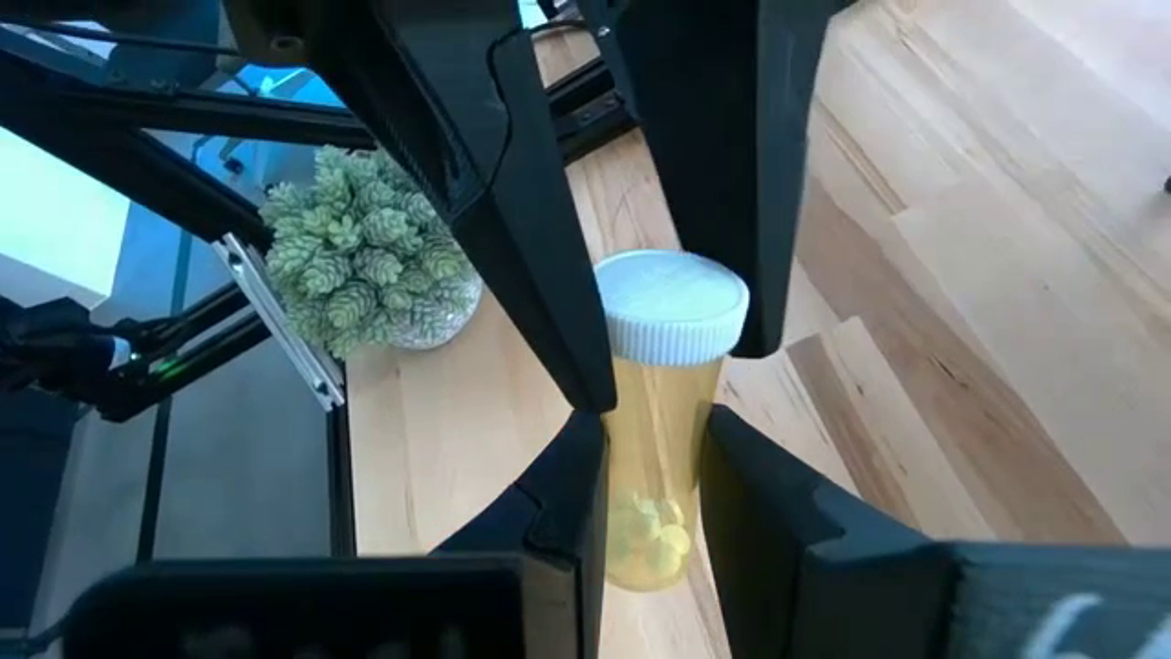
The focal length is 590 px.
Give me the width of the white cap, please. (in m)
0.02 m
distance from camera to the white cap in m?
0.09 m
